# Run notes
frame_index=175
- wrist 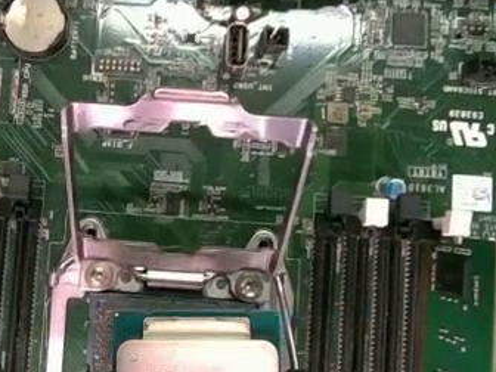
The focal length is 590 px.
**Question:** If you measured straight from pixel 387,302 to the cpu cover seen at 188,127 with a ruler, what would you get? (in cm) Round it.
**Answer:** 8 cm.

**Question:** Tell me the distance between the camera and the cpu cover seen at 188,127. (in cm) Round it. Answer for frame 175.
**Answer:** 19 cm.

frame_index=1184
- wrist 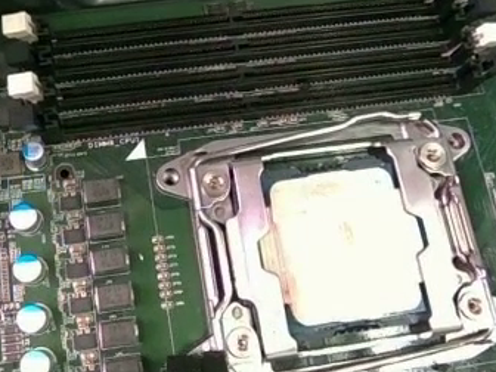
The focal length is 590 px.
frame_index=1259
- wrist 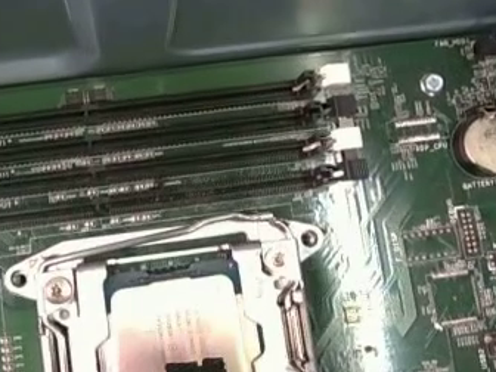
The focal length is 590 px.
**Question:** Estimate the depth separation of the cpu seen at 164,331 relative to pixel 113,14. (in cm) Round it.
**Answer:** 3 cm.

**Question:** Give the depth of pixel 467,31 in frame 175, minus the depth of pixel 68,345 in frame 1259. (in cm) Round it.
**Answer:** 3 cm.

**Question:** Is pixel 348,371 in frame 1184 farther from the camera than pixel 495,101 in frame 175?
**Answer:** No.

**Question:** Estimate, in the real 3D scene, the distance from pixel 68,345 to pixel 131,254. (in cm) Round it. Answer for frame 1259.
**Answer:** 3 cm.

